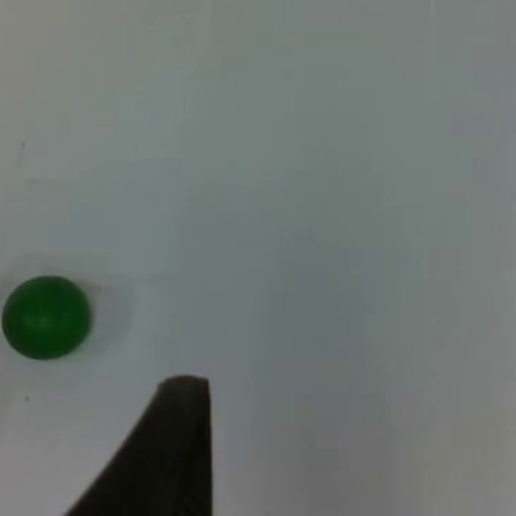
Is the ball more than 30 mm in width? Reply YES or NO.
YES
Estimate the camera's range to the ball.
431 mm
